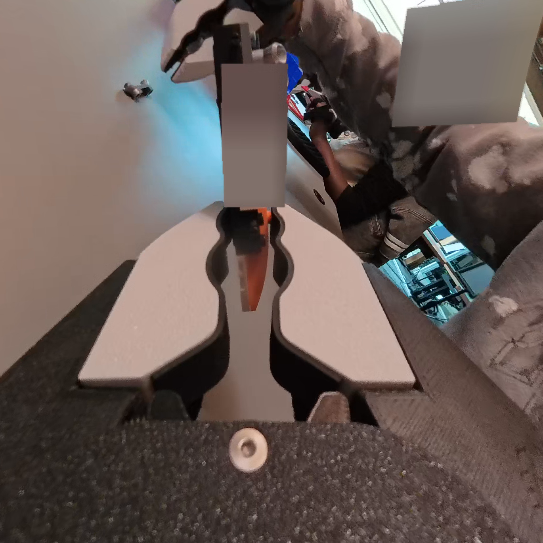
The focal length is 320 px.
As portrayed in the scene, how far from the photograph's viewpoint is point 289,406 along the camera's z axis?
0.219 m

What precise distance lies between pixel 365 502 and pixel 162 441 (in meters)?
0.030

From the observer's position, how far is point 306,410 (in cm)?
21.9

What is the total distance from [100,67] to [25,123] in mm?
115

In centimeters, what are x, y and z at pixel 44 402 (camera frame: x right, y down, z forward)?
(-4.2, 2.3, 6.0)

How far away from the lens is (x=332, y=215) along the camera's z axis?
587 mm

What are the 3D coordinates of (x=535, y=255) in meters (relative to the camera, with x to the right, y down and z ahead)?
(0.221, -0.017, 0.284)

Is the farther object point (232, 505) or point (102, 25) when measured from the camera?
point (102, 25)

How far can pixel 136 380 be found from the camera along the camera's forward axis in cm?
6.4

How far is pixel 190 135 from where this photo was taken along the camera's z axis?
0.294 metres

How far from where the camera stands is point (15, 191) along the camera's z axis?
131mm

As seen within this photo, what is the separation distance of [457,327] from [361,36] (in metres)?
0.319

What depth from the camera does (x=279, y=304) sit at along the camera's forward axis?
0.082 m

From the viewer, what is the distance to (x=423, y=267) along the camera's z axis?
467.0 centimetres

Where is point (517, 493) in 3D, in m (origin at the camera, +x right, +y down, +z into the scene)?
(0.037, 0.033, 0.056)

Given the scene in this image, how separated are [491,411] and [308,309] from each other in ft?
0.127

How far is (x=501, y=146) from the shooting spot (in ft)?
1.053

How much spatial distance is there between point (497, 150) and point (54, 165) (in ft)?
1.273

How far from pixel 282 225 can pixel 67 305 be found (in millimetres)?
95
